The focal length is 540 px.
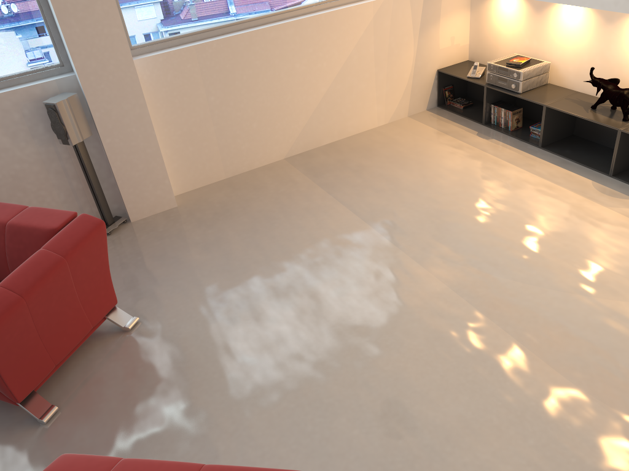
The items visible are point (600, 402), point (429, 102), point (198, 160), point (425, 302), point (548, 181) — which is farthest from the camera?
point (429, 102)

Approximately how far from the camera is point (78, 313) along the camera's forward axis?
312 cm

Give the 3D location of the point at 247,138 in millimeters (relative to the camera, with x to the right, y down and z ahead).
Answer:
(-600, -876, 4902)

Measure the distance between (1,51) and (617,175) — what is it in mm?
4621

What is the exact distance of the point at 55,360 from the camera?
9.84 feet

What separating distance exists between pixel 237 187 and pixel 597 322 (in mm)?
3011

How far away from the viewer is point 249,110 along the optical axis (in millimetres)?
4786

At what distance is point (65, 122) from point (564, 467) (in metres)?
3.69

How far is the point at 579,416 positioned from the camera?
2.52 meters

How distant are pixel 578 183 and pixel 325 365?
8.46 feet

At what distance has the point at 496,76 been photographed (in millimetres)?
4924

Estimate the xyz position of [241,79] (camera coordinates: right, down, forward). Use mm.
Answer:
(-618, -1328, 4626)

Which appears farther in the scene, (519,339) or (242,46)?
(242,46)

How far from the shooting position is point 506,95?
521 centimetres

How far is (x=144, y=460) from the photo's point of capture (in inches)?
71.8

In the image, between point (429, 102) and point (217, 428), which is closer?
point (217, 428)

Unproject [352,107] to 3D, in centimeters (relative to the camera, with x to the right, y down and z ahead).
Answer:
(37, -124, 528)

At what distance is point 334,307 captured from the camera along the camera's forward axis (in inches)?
131

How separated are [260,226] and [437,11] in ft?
9.30

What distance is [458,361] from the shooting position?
113 inches

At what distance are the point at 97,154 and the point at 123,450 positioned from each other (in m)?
2.51

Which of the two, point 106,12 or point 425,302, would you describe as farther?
point 106,12

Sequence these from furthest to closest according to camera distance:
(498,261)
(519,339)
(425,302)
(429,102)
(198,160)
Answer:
(429,102), (198,160), (498,261), (425,302), (519,339)
